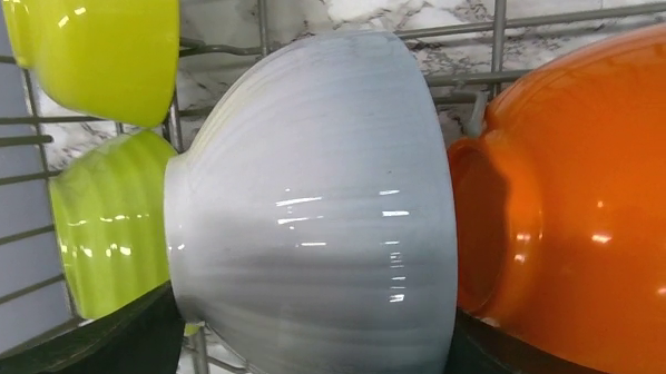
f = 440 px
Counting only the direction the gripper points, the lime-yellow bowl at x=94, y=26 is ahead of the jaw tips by 8.1 cm.
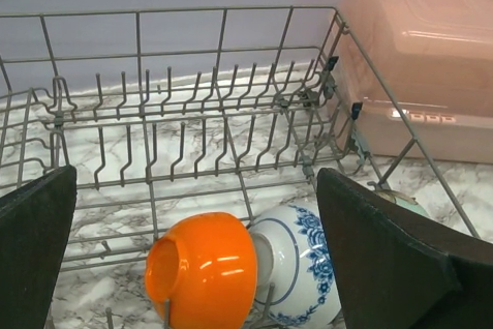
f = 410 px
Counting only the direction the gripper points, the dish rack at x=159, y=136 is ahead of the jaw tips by 27.7 cm.
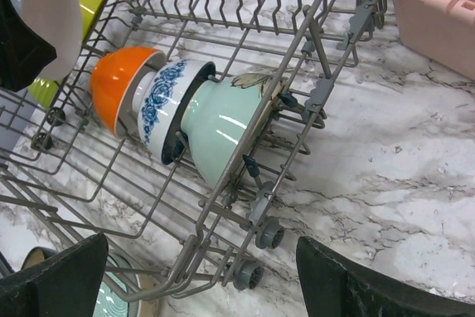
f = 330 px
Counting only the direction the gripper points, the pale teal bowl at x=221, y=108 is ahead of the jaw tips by 14.1 cm.
